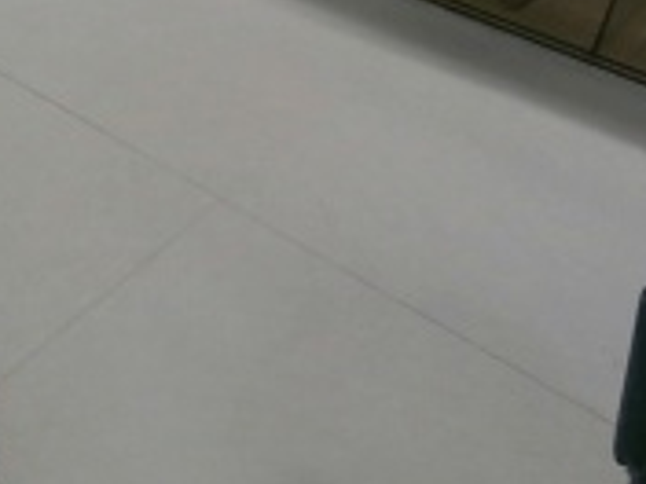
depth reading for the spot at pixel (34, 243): 7.0 inches
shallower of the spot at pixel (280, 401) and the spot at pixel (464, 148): The spot at pixel (280, 401)
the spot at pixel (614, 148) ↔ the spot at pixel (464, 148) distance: 1.5 inches
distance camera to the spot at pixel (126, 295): 6.6 inches
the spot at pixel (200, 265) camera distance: 6.9 inches
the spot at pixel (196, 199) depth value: 7.5 inches
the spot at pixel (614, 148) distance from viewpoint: 8.3 inches
